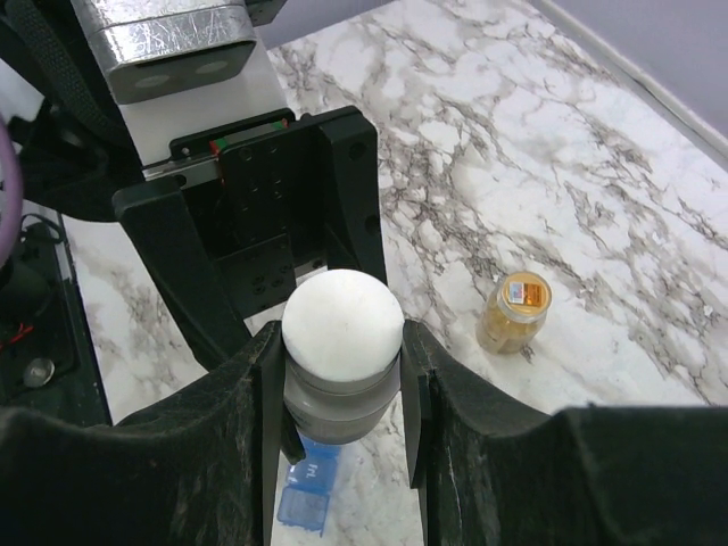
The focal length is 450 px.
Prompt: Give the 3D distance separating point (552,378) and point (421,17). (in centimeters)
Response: 53.9 cm.

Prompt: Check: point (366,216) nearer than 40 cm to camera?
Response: Yes.

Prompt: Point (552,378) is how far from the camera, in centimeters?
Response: 41.3 cm.

